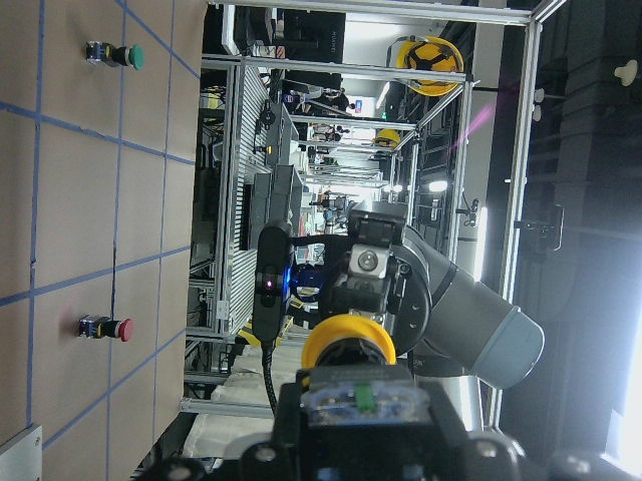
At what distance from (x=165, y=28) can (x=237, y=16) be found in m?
0.93

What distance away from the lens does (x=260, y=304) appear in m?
0.33

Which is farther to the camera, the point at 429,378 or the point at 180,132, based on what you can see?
the point at 180,132

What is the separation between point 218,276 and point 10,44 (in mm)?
1451

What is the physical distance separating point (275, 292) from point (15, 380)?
498 mm

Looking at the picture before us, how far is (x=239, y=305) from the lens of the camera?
7.292 feet

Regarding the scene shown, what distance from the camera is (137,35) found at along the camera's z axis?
89.4 cm

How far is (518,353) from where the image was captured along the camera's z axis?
16.10 inches

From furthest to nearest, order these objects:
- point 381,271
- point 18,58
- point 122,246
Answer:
point 122,246
point 18,58
point 381,271

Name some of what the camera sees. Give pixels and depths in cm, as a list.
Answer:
- cap (347, 341): 17.6 cm

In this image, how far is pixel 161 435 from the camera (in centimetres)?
129.9

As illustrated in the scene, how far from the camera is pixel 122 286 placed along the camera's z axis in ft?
3.03

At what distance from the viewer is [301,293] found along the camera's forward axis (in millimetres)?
359

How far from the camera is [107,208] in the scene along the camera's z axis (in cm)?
83.6

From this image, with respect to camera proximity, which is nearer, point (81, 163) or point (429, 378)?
point (429, 378)

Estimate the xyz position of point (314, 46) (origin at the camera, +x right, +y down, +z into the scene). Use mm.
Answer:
(-45, -956, 2268)

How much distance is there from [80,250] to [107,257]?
0.310ft

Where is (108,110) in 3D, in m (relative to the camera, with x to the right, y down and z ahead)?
(-0.374, -0.230, 0.810)
